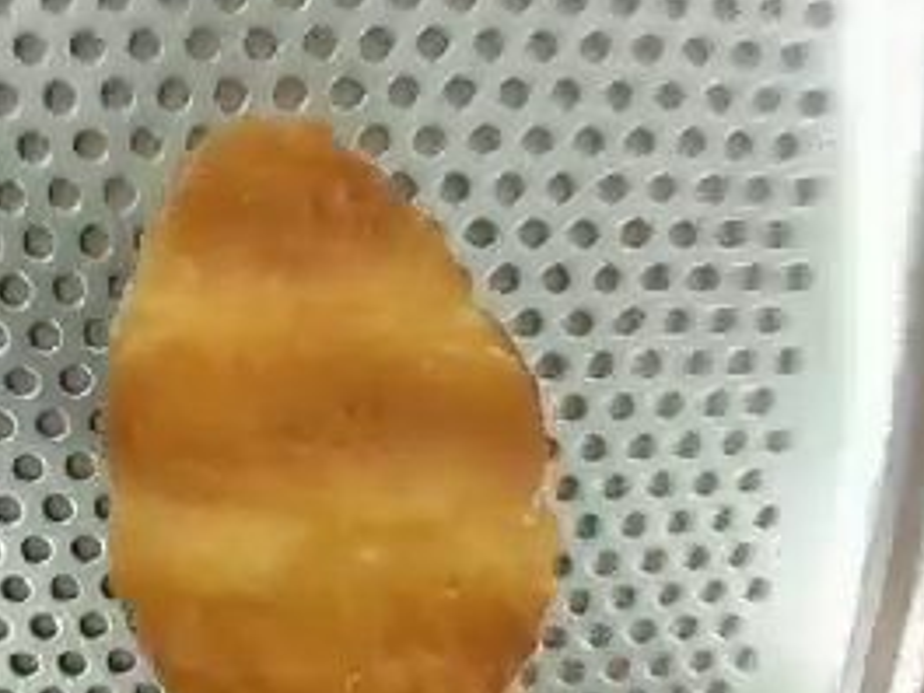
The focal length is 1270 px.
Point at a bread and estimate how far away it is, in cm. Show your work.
Pixel: (327, 453)
Endpoints: (147, 653), (532, 641)
Size in pixels = √((532 − 147)² + (653 − 641)²) = 385 px
Actual size ≈ 3.5 cm
Depth = focal length × actual size / size in pixels = 1270 × 3.5 / 385 = 11.5 cm
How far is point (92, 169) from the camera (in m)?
0.177
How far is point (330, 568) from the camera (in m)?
0.108
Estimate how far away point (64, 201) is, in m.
0.180
